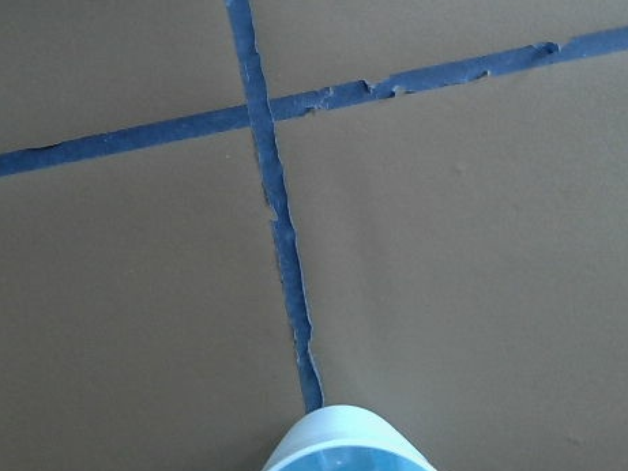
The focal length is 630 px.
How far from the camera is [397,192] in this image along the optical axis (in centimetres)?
27.2

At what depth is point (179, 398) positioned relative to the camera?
0.27 meters

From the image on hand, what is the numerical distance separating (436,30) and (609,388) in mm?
170

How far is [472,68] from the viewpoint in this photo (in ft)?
0.89

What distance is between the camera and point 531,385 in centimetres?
27.1

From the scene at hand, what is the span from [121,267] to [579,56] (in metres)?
0.22

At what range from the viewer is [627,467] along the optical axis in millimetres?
270

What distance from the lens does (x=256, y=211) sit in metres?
0.27

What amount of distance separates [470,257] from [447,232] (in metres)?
0.01

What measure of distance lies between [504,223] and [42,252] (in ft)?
0.66

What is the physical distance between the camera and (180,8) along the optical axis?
27.4 centimetres

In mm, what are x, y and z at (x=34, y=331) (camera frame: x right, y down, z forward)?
(-123, 42, 275)

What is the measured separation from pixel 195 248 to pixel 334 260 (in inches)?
2.39

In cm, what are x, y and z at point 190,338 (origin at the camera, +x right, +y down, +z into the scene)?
(-5.4, 4.5, 27.4)

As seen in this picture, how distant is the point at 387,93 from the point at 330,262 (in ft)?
0.25

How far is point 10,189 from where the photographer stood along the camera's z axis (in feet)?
0.90

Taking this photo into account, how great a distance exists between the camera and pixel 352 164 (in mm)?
273

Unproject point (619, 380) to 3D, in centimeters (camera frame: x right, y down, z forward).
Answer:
(13.0, 6.2, 27.0)
